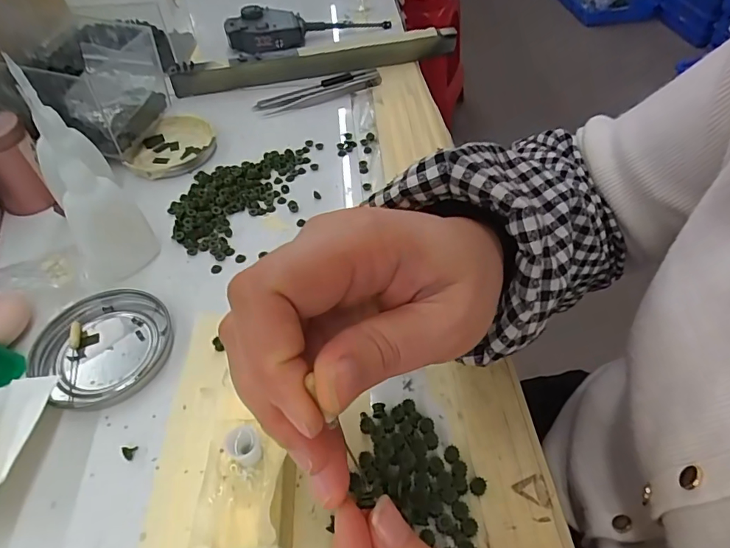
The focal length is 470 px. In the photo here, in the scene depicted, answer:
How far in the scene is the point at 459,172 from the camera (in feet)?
0.632

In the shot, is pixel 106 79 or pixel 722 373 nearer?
pixel 722 373

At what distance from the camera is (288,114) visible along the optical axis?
45.1cm

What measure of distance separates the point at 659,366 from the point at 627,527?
0.108 metres

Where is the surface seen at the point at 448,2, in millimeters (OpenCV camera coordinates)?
(272, -878, 1512)

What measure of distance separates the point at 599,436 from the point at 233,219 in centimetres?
31.0

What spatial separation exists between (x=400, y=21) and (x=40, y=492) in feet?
1.900

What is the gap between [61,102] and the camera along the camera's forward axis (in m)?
0.367

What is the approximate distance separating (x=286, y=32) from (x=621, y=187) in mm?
403

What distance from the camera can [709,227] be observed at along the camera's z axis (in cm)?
22.0

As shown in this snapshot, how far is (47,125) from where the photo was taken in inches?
12.60

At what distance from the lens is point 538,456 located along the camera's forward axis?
235 millimetres

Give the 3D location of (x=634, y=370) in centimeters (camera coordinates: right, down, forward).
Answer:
(14.5, 5.2, 24.7)

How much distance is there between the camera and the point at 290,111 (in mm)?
453

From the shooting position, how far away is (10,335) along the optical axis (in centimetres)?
28.9

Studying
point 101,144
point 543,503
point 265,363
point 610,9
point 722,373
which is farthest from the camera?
point 610,9

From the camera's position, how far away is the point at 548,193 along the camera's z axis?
23.4 centimetres

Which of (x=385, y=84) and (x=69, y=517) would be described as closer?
(x=69, y=517)

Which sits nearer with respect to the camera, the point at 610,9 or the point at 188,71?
the point at 188,71

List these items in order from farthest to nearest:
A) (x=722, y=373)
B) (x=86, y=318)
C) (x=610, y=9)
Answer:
1. (x=610, y=9)
2. (x=86, y=318)
3. (x=722, y=373)

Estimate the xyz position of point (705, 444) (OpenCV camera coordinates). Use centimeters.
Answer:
(14.7, 7.3, 19.7)

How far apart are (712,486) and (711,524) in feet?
0.048

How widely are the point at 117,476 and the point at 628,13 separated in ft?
9.284
